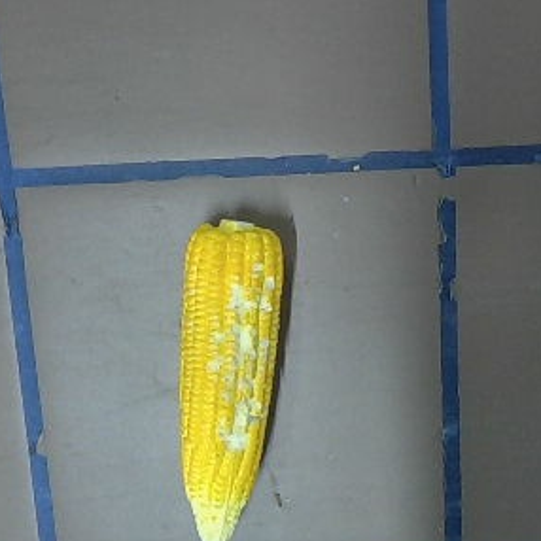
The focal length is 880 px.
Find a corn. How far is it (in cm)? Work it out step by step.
Position in the image: (233, 260)
Endpoints: (179, 382), (272, 388)
Span in pixels = √((272 − 179)² + (388 − 382)²) = 93 px
Real span ≈ 4.9 cm
Distance = focal length × real span ÷ span in pixels = 880 × 4.9 ÷ 93 = 46.4 cm
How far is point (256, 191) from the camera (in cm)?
48.1
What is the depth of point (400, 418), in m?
0.508
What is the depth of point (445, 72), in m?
0.467
